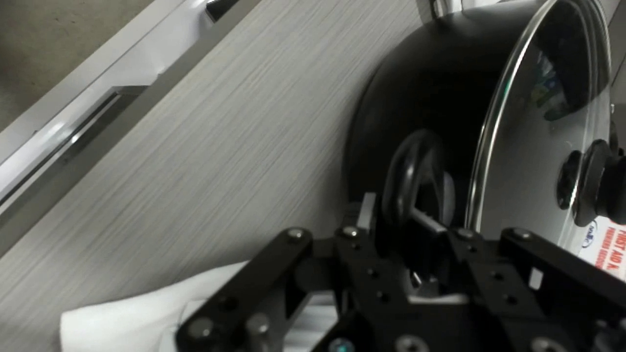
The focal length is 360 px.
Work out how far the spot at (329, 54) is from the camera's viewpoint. 25.0 centimeters.
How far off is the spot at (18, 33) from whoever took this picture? 76.6 centimeters.
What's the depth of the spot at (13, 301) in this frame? 15.9 centimeters.
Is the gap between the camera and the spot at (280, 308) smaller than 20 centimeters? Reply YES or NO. YES.
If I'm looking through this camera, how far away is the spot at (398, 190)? 14.7 centimeters.
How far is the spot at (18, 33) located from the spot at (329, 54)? 85.1 centimeters.
